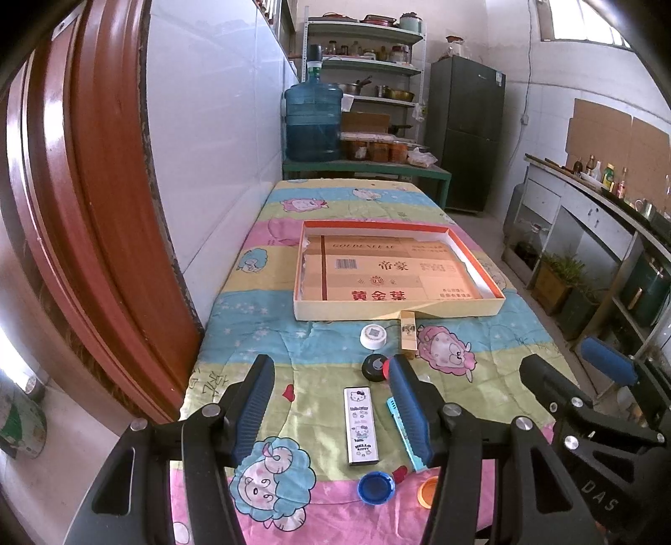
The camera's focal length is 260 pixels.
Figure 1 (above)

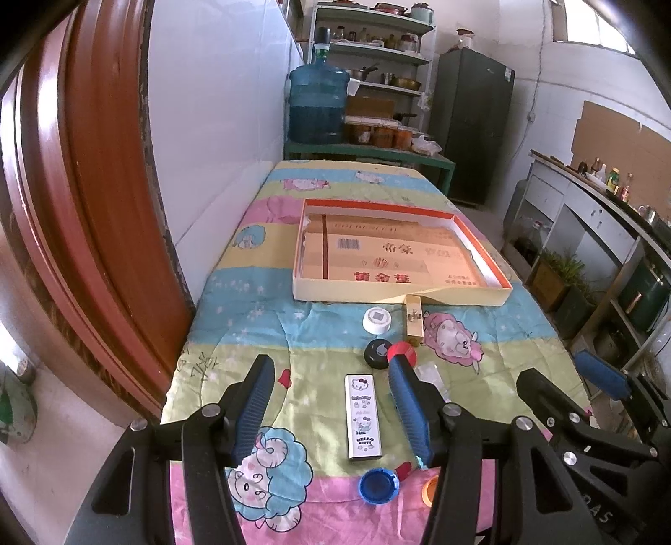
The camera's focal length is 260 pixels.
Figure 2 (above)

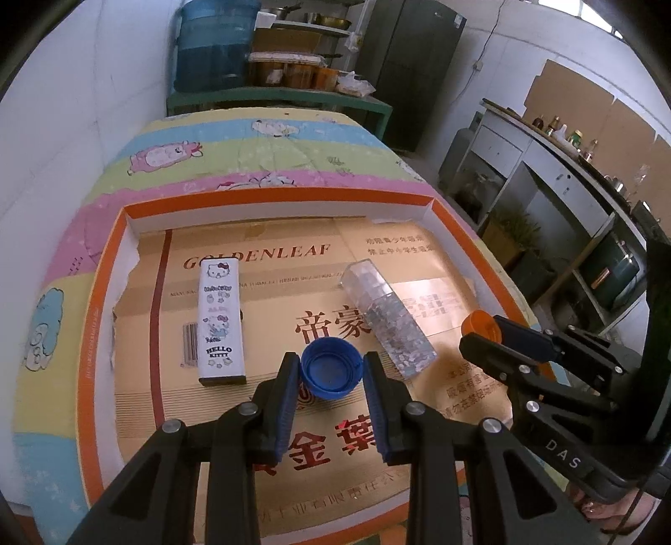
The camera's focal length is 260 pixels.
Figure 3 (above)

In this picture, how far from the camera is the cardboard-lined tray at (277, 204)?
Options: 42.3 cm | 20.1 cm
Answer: 20.1 cm
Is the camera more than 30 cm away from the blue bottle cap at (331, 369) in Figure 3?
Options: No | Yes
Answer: No
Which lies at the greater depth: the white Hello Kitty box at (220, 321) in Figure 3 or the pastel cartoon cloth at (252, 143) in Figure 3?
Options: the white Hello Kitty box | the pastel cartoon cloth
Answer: the pastel cartoon cloth
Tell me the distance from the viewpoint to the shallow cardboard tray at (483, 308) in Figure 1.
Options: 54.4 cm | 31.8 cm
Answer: 31.8 cm
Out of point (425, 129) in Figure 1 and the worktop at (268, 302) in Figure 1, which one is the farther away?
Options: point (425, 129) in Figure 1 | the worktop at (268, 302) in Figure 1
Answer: point (425, 129) in Figure 1
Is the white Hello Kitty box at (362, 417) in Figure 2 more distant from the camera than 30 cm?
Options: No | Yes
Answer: No
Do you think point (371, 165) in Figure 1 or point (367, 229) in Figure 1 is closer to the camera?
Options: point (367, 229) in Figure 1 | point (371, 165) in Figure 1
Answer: point (367, 229) in Figure 1
